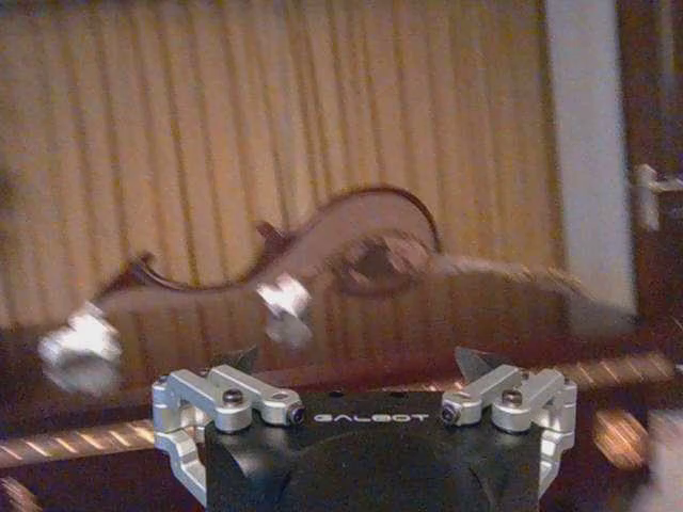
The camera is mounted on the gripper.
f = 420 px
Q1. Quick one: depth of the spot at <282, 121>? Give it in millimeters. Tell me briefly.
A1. The range from the camera to the spot at <282, 121> is 2415 mm.

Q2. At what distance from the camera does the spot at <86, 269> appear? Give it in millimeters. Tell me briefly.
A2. Seen from the camera, the spot at <86, 269> lies at a depth of 2417 mm.

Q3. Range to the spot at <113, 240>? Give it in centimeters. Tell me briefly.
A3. The estimated depth of the spot at <113, 240> from the camera is 241.2 cm.

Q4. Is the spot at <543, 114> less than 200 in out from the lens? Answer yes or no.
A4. yes

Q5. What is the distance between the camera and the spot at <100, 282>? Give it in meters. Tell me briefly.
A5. From the lens, the spot at <100, 282> is about 2.426 m away.

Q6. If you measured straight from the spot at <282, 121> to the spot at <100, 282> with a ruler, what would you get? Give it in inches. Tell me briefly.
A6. distance from the spot at <282, 121> to the spot at <100, 282> is roughly 55.9 in

